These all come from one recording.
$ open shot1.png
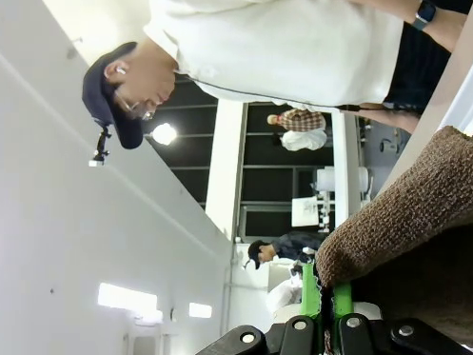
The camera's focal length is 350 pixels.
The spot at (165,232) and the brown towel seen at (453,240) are 3.75 m apart.
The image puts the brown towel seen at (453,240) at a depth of 0.13 m.
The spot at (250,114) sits 7.05 m from the camera.
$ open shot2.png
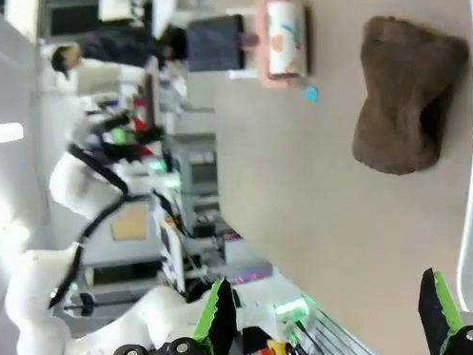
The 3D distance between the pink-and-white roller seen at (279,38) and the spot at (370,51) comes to 0.17 m.
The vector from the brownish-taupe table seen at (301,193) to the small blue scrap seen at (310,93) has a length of 0.16 m.
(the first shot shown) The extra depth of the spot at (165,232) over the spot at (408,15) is 3.16 m.
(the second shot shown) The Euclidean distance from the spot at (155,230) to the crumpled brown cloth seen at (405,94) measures 3.05 m.
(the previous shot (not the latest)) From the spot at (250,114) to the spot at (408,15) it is 6.55 m.
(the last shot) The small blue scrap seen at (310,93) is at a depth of 0.47 m.
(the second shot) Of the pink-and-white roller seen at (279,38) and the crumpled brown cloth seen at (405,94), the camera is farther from the pink-and-white roller.
